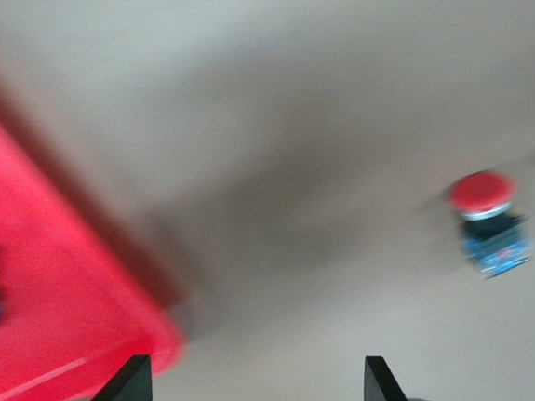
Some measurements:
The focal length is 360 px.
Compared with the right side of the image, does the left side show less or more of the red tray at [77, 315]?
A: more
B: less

A

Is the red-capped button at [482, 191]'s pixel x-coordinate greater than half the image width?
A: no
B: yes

B

